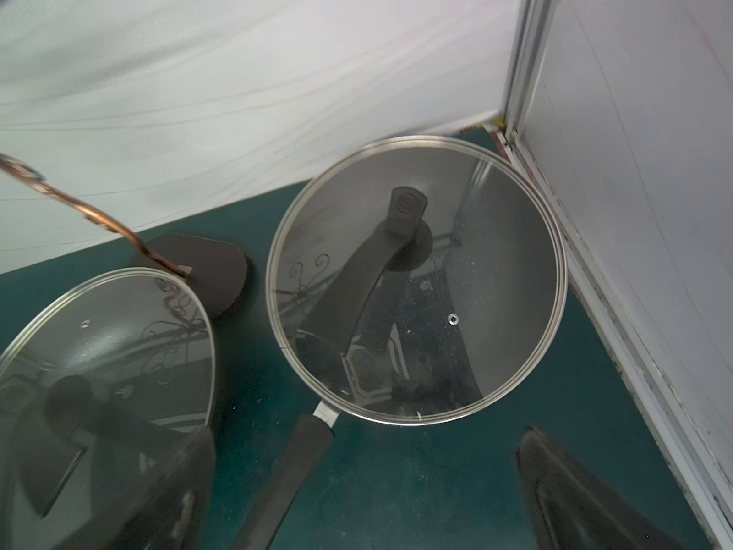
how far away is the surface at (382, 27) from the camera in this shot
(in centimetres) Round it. ~36 centimetres.
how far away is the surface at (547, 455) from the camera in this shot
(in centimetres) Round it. ~8 centimetres.
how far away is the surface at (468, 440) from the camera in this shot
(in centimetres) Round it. ~34 centimetres.
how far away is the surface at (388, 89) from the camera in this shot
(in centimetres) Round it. ~43 centimetres.
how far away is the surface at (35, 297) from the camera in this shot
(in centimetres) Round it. ~54 centimetres.
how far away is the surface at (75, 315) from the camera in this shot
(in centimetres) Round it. ~40 centimetres.
